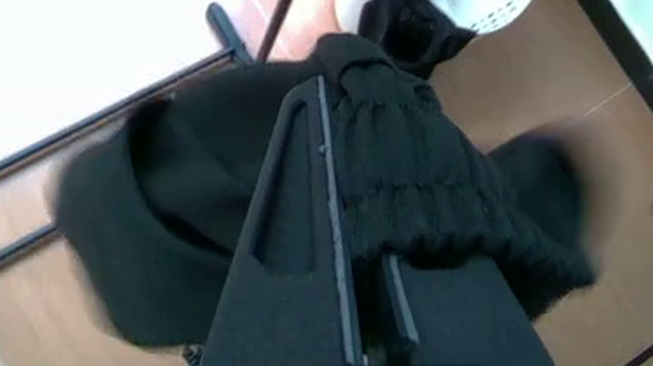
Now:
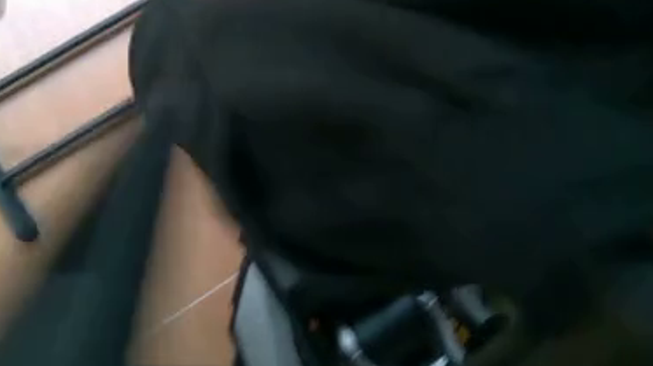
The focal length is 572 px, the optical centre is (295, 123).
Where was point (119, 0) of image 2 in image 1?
[84, 108]
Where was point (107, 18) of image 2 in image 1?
[71, 125]
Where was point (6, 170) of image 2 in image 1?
out of view
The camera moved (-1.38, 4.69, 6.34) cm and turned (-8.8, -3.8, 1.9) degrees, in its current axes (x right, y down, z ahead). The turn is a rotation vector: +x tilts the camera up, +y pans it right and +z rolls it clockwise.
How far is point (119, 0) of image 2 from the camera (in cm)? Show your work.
In image 1: (84, 108)
Lens distortion: small
Without the rotation = (84, 108) rotated by (8.8, 3.8, -1.9) degrees = (122, 27)
Parallax in y = 27 - 0 = 27 px
Pixels from centre = 27 - 123 = -96 px
Depth = (focal length × move down - pixels from centre × move ahead) / parallax = (572 × 4.69 - (-96) × 6.34) / 27 = (2682.68 - (-608.64)) / 27 = 3291.32 / 27 = 121.9 cm
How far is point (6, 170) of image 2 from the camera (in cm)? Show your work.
In image 1: out of view, so can't triangulate
Depth ≈ 112.4 cm
